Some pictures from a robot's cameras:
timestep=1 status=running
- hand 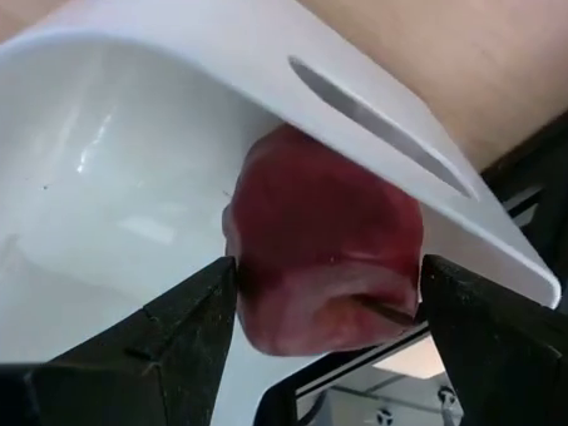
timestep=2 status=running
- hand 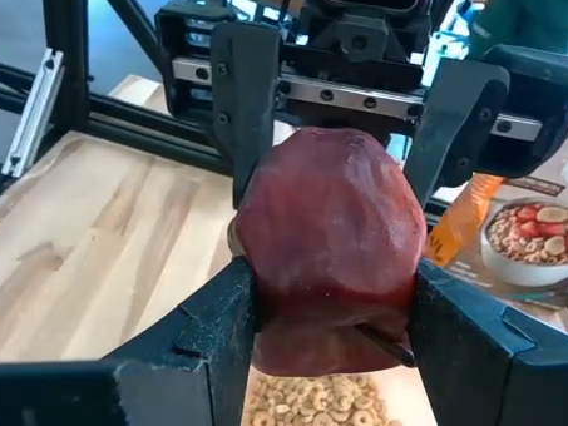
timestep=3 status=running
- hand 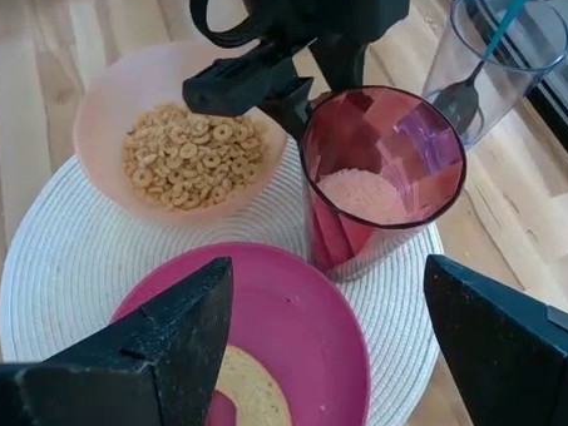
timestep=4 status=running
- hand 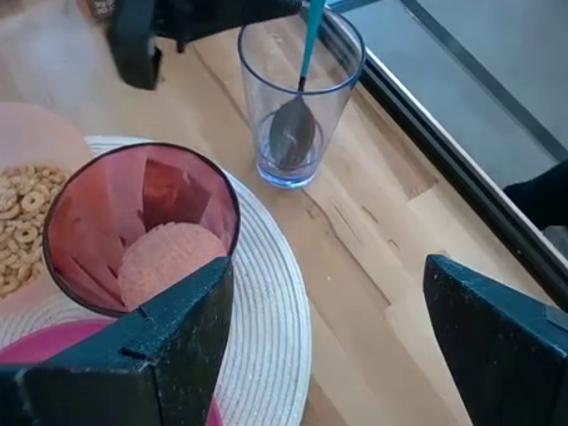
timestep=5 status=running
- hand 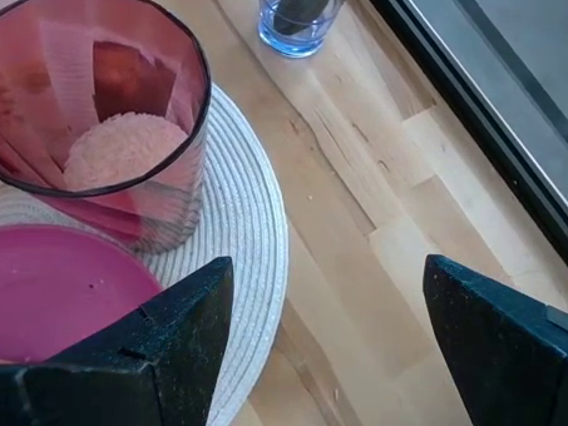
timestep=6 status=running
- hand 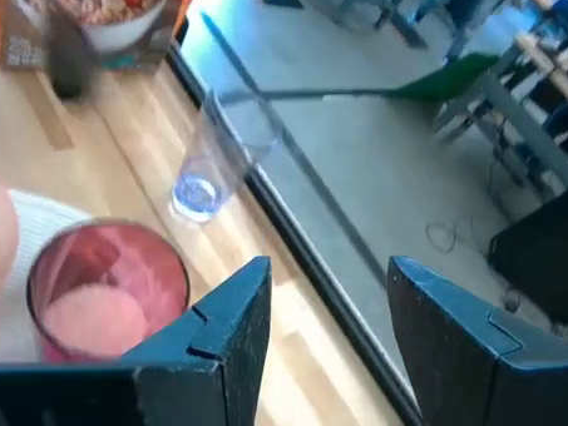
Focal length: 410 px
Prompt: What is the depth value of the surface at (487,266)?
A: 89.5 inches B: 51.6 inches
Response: A

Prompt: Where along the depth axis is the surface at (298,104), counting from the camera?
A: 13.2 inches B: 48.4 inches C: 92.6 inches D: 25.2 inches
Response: C

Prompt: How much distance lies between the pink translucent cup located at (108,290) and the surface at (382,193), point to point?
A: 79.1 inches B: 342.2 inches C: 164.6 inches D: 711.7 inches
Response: A

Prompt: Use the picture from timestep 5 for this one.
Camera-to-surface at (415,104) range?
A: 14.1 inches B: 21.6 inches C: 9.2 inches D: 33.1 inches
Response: A

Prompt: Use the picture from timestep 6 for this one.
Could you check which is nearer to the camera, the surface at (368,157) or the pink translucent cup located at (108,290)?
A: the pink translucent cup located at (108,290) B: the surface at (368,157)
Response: A

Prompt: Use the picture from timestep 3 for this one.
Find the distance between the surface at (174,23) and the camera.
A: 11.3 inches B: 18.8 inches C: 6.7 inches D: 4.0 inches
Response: B

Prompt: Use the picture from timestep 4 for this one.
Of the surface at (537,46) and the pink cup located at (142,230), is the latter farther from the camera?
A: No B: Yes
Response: A

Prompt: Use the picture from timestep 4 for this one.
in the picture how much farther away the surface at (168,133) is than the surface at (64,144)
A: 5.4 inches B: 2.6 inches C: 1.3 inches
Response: B

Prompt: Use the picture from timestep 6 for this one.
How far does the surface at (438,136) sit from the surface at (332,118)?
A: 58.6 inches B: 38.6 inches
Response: B

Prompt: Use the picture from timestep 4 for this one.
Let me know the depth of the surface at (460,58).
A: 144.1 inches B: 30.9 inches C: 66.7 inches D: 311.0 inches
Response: C

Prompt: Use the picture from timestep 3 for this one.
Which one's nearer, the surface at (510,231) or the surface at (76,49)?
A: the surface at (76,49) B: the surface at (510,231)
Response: B

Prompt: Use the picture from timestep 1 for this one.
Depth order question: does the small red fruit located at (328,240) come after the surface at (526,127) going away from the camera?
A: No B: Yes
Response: A

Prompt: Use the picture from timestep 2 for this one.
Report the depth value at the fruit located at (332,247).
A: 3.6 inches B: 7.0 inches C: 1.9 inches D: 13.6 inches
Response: A

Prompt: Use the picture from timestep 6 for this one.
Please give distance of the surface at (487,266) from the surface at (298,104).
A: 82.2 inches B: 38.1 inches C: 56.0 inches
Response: C

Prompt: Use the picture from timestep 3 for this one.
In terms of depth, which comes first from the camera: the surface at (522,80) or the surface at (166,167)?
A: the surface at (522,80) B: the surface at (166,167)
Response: A

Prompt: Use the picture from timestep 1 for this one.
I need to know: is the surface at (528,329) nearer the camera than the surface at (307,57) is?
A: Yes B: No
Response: A

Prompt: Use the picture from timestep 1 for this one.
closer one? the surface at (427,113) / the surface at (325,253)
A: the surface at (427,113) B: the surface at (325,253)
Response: B

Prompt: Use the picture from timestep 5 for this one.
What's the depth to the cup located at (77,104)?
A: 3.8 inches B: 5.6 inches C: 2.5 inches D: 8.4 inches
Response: D

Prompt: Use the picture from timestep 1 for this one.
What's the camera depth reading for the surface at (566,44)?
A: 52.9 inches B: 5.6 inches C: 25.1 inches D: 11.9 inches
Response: B

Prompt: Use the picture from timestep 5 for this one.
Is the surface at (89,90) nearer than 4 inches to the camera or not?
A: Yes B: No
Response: B

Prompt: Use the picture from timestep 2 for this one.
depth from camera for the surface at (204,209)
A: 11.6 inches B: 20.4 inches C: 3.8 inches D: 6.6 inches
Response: B

